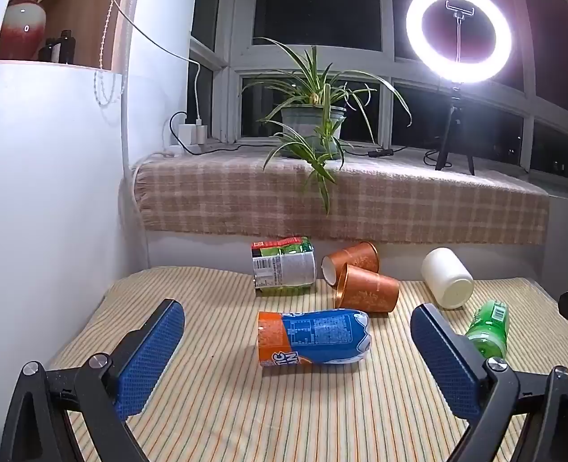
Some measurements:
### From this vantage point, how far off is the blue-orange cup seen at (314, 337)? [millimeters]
271 millimeters.

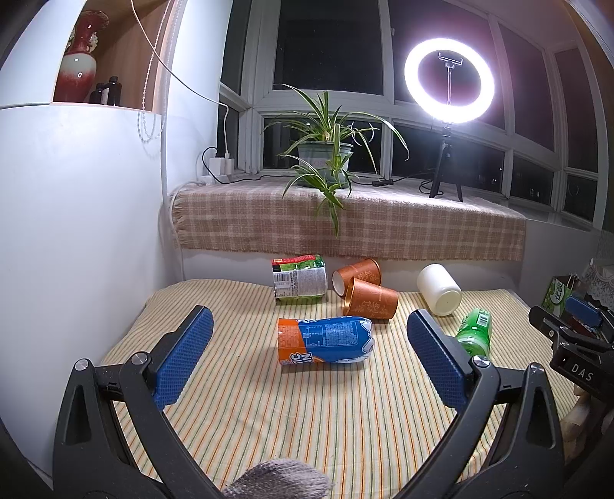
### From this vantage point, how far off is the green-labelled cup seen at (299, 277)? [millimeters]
408 millimeters.

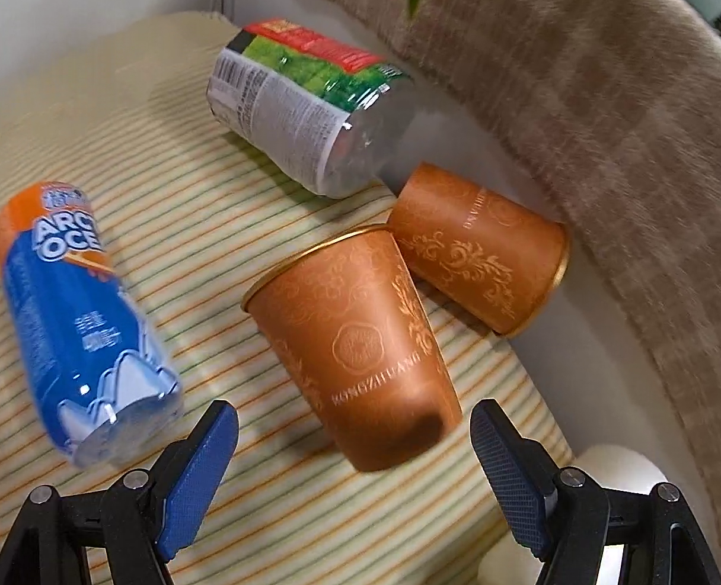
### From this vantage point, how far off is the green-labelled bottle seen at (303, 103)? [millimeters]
146 millimeters.

